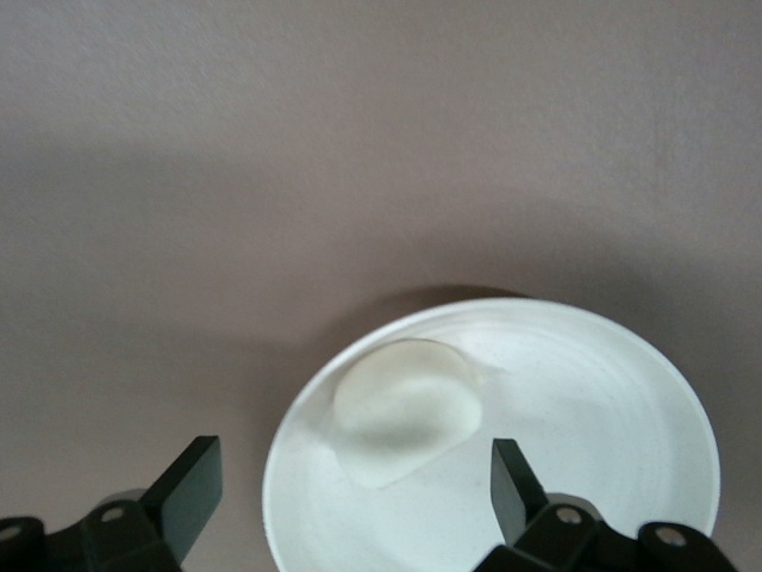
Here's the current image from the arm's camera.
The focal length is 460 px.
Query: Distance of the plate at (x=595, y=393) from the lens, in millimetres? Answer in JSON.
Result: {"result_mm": 207}
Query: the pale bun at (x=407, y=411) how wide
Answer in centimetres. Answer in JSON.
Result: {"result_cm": 7.1}
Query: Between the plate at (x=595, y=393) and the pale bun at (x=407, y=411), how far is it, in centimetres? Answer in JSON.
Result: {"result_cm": 8.6}
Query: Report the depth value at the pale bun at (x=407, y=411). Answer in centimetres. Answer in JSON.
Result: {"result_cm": 19.8}
